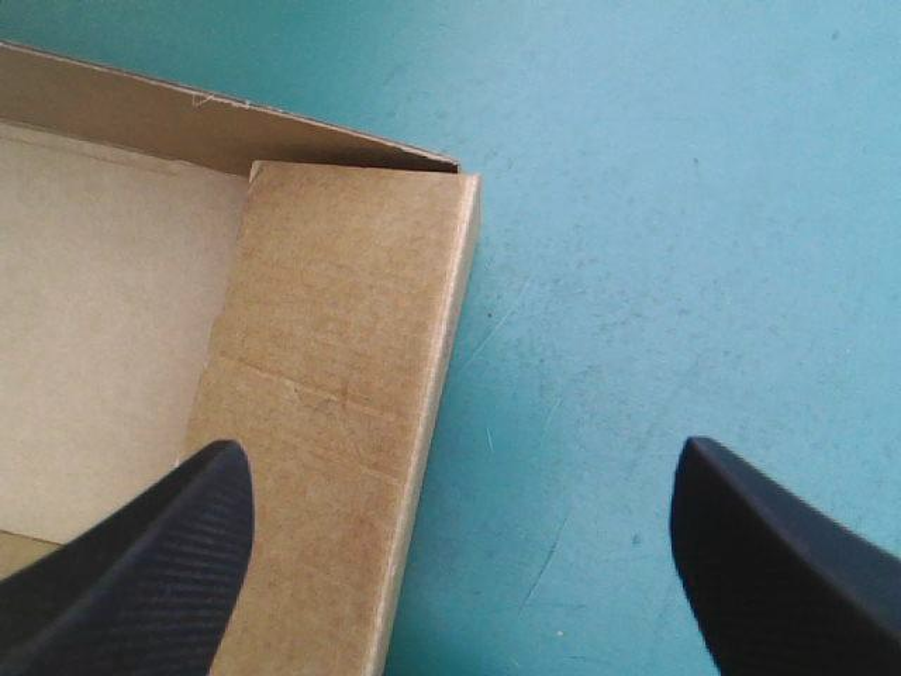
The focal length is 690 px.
the brown cardboard box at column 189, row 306 left-right offset from the jaws (metres; count left as positive) ... +0.120
